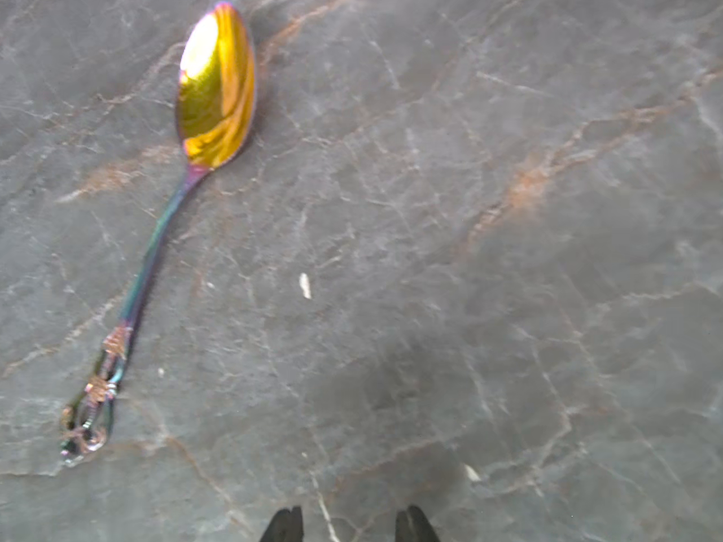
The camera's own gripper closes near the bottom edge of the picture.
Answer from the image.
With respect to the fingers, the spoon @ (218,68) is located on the left.
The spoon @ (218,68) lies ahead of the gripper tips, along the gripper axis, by 4 inches.
